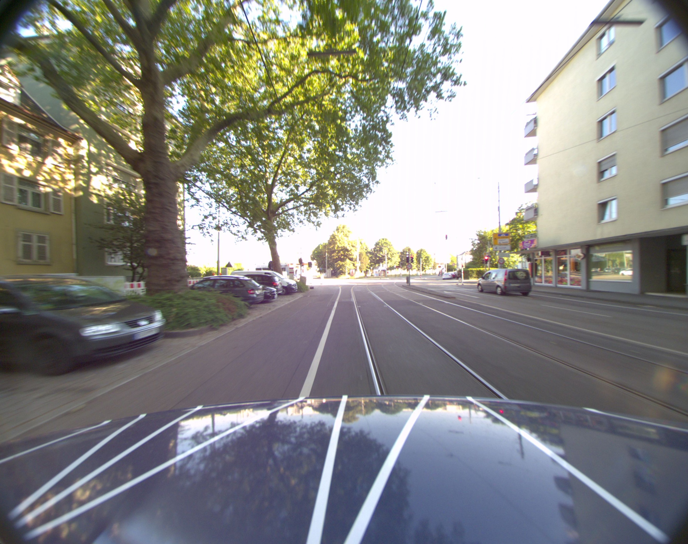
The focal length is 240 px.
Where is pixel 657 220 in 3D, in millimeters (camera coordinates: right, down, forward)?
(16221, -2814, 12561)

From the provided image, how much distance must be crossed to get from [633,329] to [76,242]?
2753 cm

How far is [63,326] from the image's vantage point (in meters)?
4.01

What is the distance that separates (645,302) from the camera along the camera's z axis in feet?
41.5

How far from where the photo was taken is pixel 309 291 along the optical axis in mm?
22743

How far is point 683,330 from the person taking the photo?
7.50 metres

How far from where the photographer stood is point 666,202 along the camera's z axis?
12278 millimetres

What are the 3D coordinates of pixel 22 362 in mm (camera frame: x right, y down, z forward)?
(-5204, 1408, 3901)

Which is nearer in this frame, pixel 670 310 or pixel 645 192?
pixel 670 310

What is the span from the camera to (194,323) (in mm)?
6800

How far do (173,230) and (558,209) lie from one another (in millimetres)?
26024

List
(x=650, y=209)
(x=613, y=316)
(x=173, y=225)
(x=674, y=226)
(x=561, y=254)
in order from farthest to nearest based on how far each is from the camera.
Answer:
(x=561, y=254) → (x=650, y=209) → (x=674, y=226) → (x=613, y=316) → (x=173, y=225)

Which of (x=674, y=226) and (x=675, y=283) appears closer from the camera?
(x=674, y=226)

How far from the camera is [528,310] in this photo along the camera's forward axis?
36.6 feet

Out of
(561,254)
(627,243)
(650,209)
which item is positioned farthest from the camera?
(561,254)

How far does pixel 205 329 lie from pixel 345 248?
60.1 meters

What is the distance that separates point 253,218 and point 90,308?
15.4m

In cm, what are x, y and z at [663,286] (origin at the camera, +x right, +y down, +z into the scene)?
(1779, 66, 1351)

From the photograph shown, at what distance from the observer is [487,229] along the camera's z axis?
149 feet

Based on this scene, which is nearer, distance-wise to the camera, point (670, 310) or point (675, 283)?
point (670, 310)

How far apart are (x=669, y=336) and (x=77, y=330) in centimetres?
1371

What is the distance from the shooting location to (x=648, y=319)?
371 inches

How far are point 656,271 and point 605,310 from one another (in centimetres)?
582
